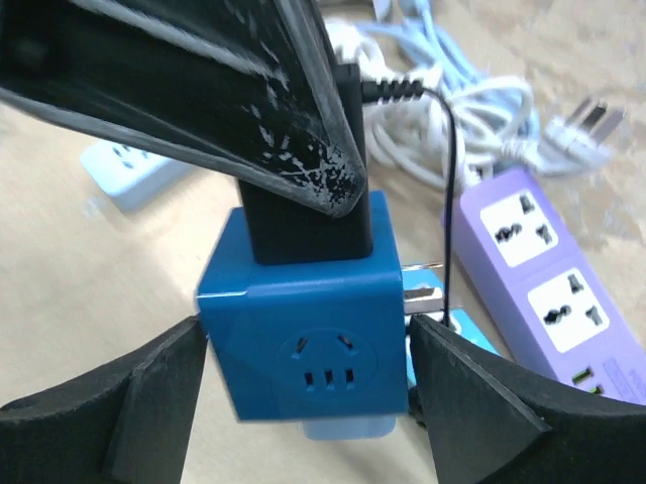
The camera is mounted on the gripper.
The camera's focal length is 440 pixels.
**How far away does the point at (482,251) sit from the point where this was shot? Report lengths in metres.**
0.237 m

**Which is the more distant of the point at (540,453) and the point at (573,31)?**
the point at (573,31)

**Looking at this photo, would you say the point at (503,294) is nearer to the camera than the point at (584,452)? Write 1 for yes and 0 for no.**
0

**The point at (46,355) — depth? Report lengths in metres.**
0.263 m

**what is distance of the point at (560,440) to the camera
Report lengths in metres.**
0.061 m

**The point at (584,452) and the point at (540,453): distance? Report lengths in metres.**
0.012 m

